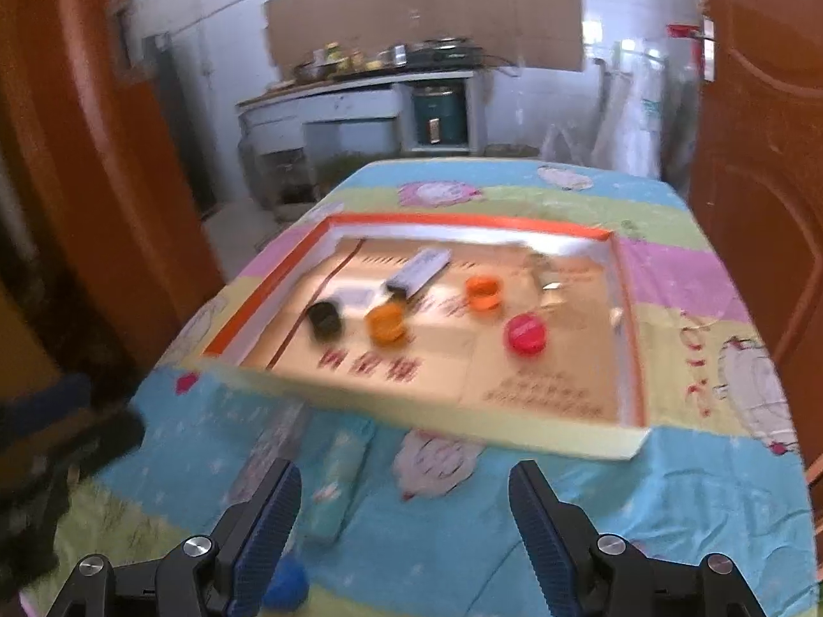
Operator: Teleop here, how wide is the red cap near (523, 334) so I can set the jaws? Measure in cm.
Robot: Approximately 3 centimeters.
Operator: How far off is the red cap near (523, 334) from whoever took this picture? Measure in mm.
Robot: Approximately 259 millimeters.
